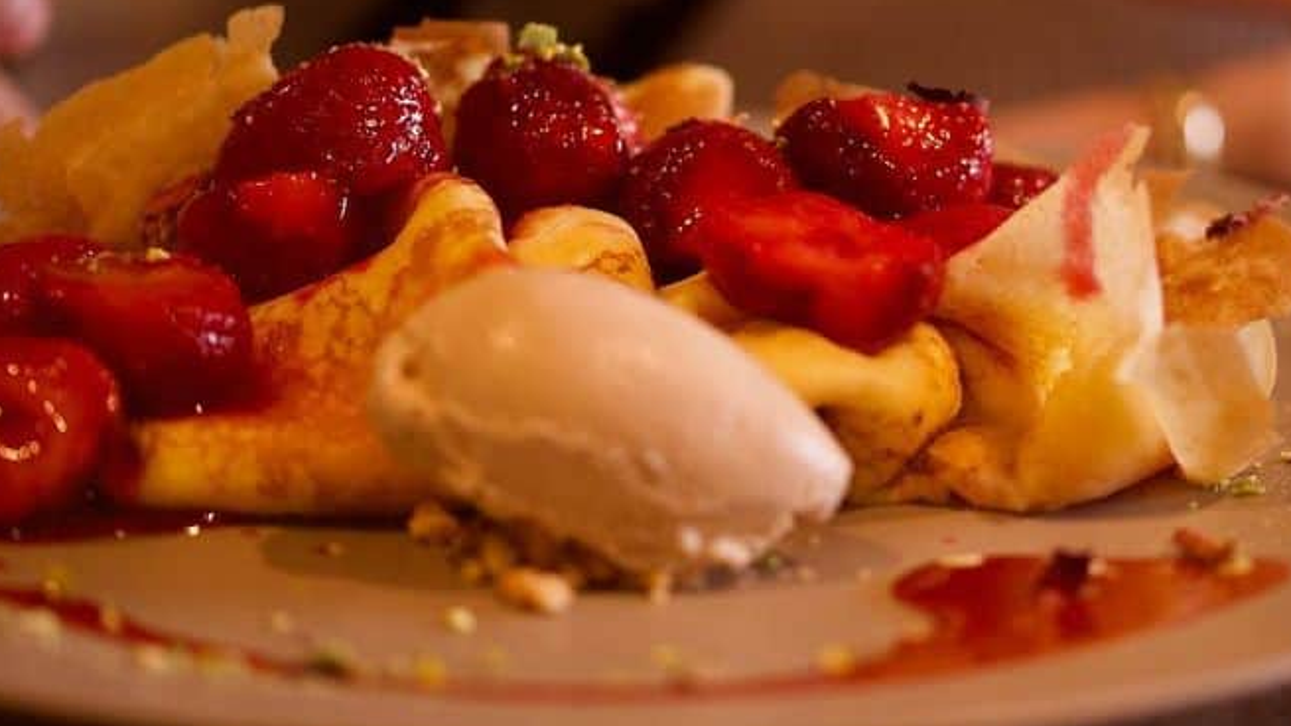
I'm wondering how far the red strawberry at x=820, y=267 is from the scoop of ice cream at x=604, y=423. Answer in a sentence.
Taking depth into account, the scoop of ice cream at x=604, y=423 and the red strawberry at x=820, y=267 are 5.3cm apart.

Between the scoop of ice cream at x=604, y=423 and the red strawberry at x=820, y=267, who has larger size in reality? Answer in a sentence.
Out of the scoop of ice cream at x=604, y=423 and the red strawberry at x=820, y=267, the one that is bigger in person is the scoop of ice cream.

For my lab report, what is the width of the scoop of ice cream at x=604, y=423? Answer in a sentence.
The scoop of ice cream at x=604, y=423 is roughly 3.3cm across.

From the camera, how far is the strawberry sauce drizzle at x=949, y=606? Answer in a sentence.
The range from the camera to the strawberry sauce drizzle at x=949, y=606 is 40.9cm.

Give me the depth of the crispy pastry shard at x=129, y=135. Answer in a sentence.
Relative to the camera, the crispy pastry shard at x=129, y=135 sits at a depth of 49.1cm.

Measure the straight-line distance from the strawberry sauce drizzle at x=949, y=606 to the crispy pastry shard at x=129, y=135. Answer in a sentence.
The actual distance between the strawberry sauce drizzle at x=949, y=606 and the crispy pastry shard at x=129, y=135 is close to 16.2cm.

